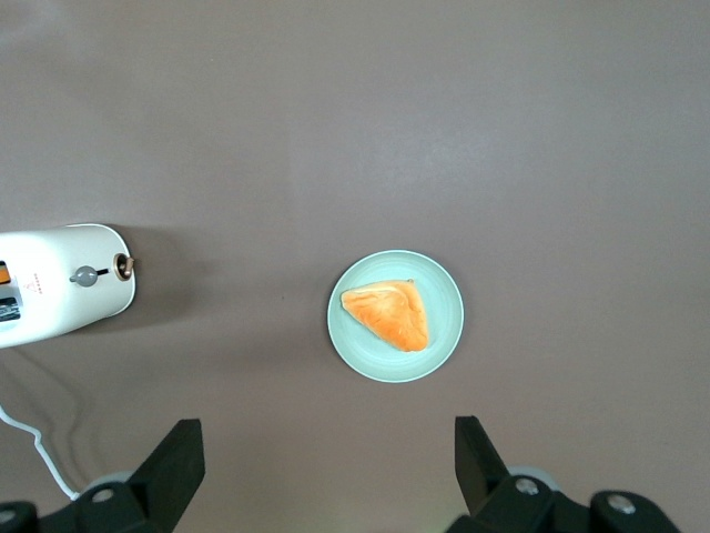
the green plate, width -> About 200 mm.
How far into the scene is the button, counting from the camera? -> About 489 mm.
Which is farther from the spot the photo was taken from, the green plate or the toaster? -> The green plate.
